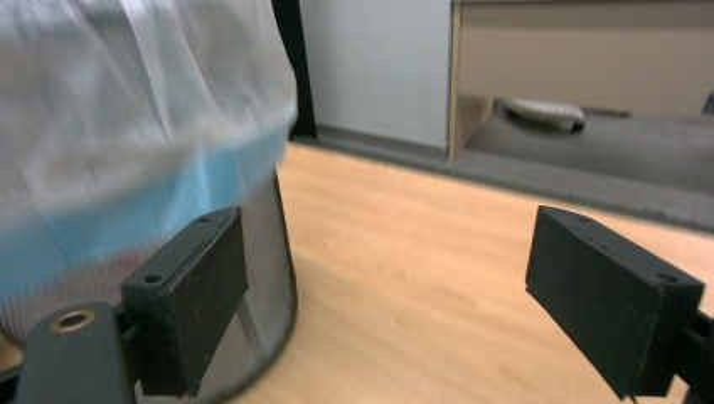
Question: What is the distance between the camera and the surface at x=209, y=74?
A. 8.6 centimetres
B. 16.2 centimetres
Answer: B.

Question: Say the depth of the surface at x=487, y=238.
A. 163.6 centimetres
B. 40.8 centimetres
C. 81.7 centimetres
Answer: B.

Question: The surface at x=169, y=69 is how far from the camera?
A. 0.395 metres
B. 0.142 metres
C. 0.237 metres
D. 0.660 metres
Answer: B.

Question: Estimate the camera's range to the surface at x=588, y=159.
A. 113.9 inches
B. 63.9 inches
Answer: B.

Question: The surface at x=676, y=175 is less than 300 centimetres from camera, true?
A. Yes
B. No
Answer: A.

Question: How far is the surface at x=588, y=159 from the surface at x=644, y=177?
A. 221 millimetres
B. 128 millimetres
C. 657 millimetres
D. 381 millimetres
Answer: A.

